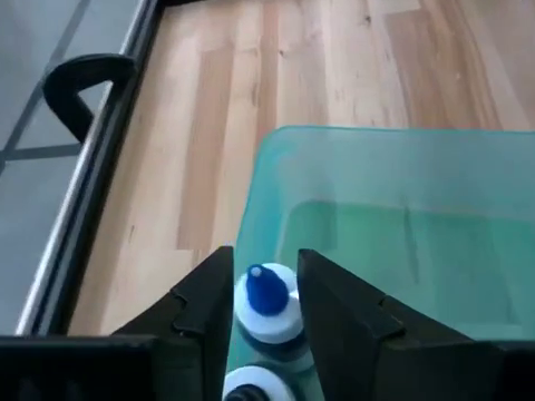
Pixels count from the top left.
Prompt: how far to the small bottle @ (266, 305) from the fingertips
Tell me briefly.
Response: The small bottle @ (266, 305) is located 2.3 cm from the end effector's fingertips.

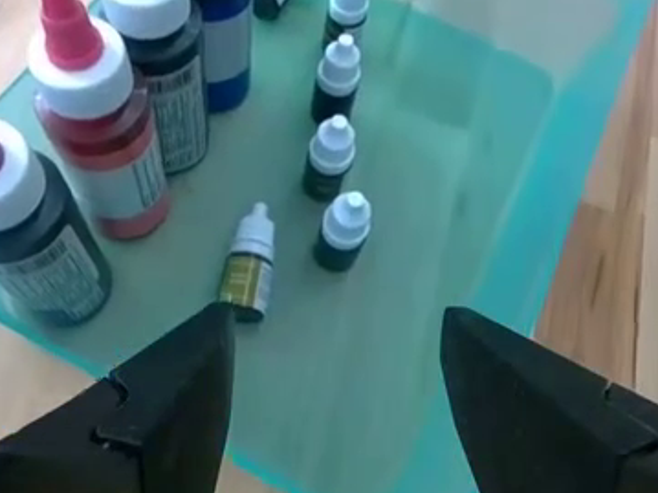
Prompt: how far to the small food coloring bottle @ (248, 272) from the fingertips
Tell me briefly.
Response: The small food coloring bottle @ (248, 272) is located 12.5 cm from the end effector's fingertips.

